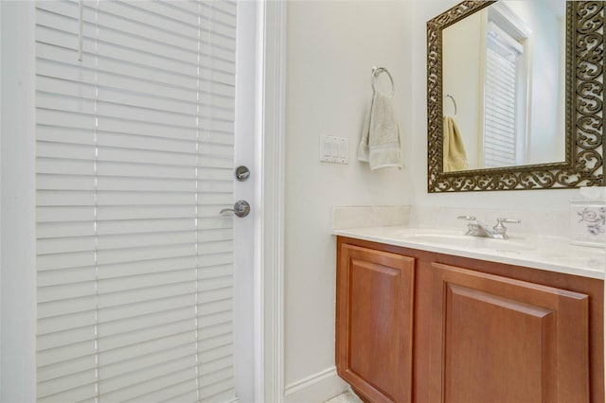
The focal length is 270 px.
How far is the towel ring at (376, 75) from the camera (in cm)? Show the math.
Opposite edges: (372, 66), (394, 95)
Real size ~ 18.8 cm
Apparent size = sqrt((394 - 372)**2 + (95 - 66)**2) = 36 px
Distance from the camera = focal length * real size / apparent size = 270 * 18.8 / 36 = 141.0 cm
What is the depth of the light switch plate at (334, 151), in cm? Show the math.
Opposite edges: (319, 149), (348, 149)
Real size ~ 13.8 cm
Apparent size = 348 - 319 = 29 px
Distance from the camera = focal length * real size / apparent size = 270 * 13.8 / 29 = 128.5 cm
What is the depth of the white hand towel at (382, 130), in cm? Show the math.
Opposite edges: (376, 91), (380, 168)
Real size ~ 38.2 cm
Apparent size = sqrt((380 - 376)**2 + (168 - 91)**2) = 77 px
Distance from the camera = focal length * real size / apparent size = 270 * 38.2 / 77 = 133.9 cm
